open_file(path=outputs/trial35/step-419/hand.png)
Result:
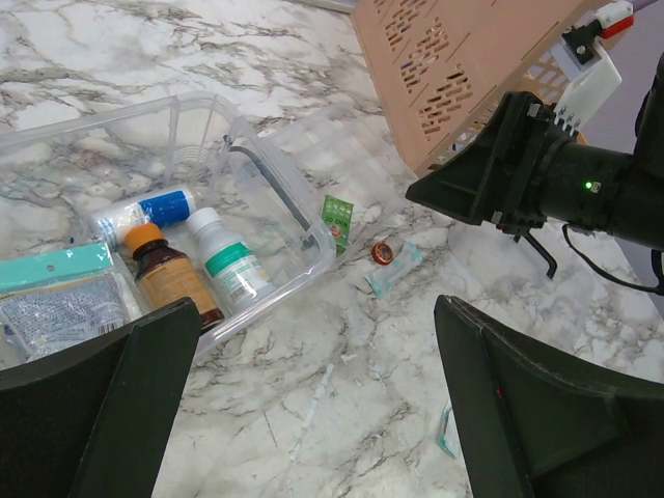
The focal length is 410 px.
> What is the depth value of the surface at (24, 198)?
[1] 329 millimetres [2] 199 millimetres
[1] 329 millimetres
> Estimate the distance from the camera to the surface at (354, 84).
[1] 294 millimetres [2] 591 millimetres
[2] 591 millimetres
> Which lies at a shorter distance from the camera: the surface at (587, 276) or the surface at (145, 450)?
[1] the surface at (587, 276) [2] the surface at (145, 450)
[2] the surface at (145, 450)
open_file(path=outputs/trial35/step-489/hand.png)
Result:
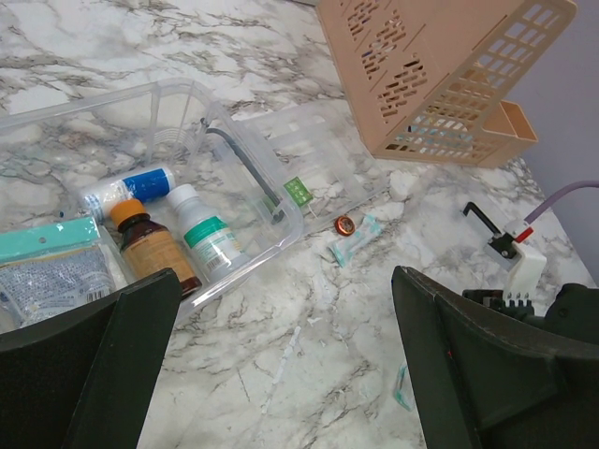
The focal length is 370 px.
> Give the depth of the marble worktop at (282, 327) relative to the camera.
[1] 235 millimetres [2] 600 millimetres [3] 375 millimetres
[3] 375 millimetres
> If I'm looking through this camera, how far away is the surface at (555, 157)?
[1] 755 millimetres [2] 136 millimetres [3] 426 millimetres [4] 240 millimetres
[1] 755 millimetres
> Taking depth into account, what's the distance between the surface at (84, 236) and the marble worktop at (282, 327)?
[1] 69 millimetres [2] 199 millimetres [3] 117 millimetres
[2] 199 millimetres
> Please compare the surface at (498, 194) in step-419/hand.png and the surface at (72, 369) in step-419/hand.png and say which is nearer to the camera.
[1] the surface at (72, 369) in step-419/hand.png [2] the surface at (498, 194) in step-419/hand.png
[1] the surface at (72, 369) in step-419/hand.png
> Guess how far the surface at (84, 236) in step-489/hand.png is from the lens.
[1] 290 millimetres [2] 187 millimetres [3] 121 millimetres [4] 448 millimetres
[1] 290 millimetres
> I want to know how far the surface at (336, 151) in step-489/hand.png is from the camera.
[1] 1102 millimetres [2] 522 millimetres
[2] 522 millimetres
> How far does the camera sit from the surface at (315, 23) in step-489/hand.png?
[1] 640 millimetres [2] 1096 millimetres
[1] 640 millimetres
